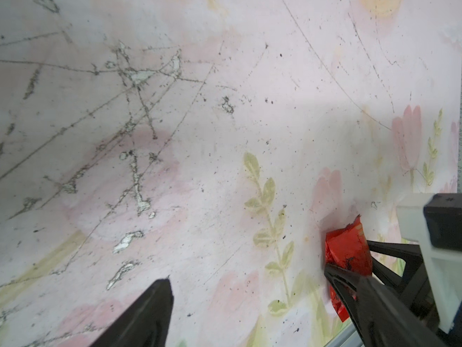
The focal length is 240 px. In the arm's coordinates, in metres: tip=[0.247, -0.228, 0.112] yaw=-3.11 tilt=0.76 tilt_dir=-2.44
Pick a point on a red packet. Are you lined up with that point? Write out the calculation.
Red packet: pixel (347, 252)
Spot straight below the gripper: (185, 229)
Offset right in the image ≈ 0.171 m
Offset up in the image ≈ -0.052 m
Image right, in the arm's axes = (cos(yaw), sin(yaw)) = (cos(-3.11), sin(-3.11)) = (-1.000, -0.032)
Image up, in the arm's axes = (-sin(yaw), cos(yaw)) = (0.032, -1.000)
Move = offset right · image right + offset up · image up = 0.171 · (-1.000, -0.032) + (-0.052) · (0.032, -1.000) = (-0.173, 0.047) m
Goal = tip + move = (0.247, -0.228) + (-0.173, 0.047) = (0.074, -0.181) m
Distance to move = √((-0.173)² + 0.047²) = 0.179 m
Lined up (within 0.02 m)? 0.179 ≥ 0.02, so no
